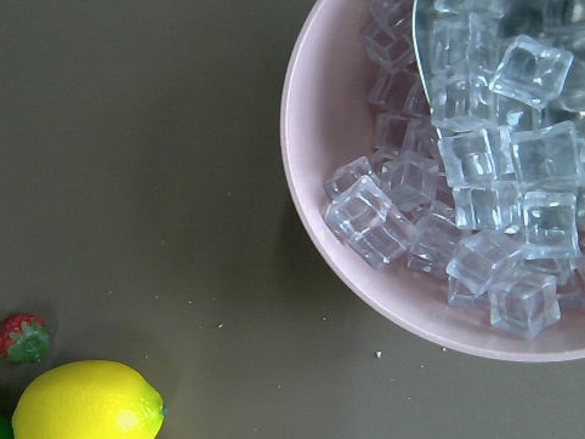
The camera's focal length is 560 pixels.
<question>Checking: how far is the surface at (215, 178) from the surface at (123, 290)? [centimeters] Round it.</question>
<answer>10</answer>
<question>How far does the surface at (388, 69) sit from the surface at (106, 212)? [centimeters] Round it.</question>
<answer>20</answer>
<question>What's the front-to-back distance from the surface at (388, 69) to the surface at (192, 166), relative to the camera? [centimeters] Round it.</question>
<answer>6</answer>
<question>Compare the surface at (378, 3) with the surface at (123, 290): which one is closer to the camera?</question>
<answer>surface at (378, 3)</answer>
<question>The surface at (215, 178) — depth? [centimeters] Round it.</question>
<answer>36</answer>
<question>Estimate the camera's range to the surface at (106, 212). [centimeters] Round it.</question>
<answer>37</answer>
